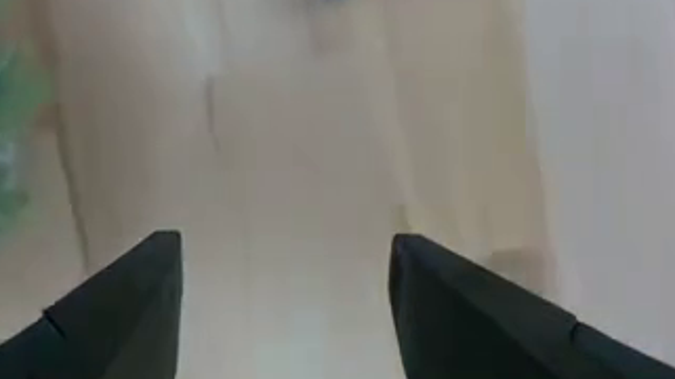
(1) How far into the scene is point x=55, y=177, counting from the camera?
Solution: Approximately 19.1 cm.
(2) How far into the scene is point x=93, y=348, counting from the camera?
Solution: Approximately 6.6 cm.
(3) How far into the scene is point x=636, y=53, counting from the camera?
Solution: Approximately 20.0 cm.
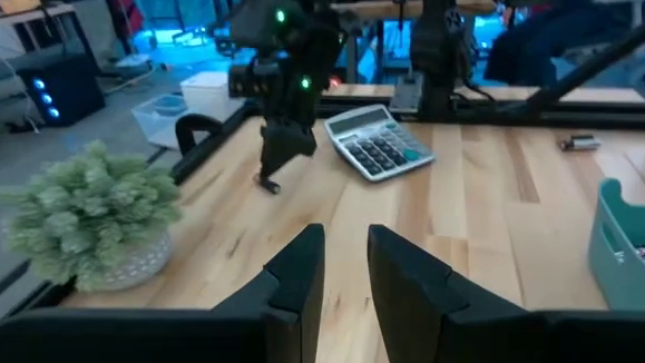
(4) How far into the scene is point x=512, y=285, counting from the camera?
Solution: Approximately 34.8 cm.
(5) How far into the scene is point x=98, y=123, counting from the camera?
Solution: Approximately 322.2 cm.
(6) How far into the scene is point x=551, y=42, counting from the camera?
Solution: Approximately 219.8 cm.
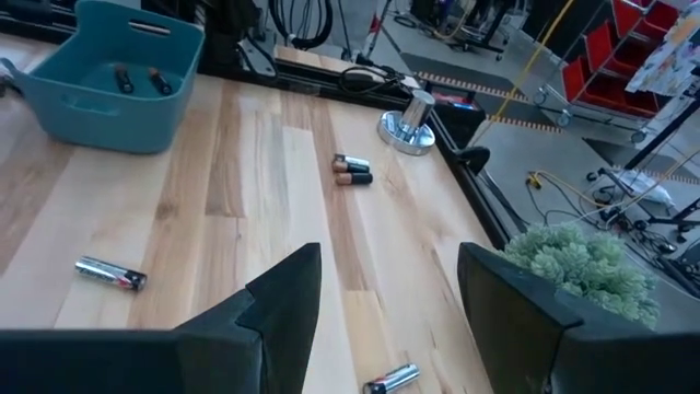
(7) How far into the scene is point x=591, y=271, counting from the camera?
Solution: Approximately 27.5 cm.
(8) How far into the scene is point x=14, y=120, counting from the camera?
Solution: Approximately 36.3 cm.
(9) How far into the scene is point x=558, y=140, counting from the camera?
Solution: Approximately 332.9 cm.
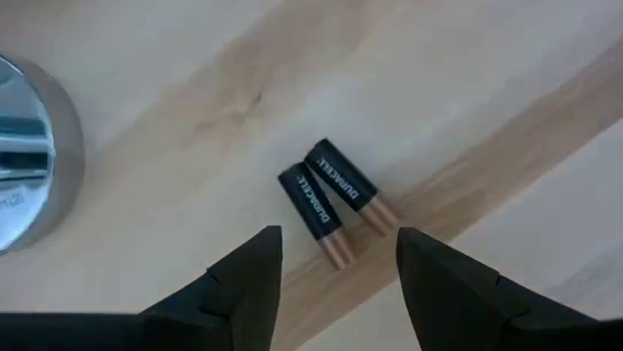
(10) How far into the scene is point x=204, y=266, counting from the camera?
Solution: Approximately 17.4 cm.
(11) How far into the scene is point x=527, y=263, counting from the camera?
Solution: Approximately 16.6 cm.
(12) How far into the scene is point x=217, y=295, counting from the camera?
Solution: Approximately 6.6 cm.
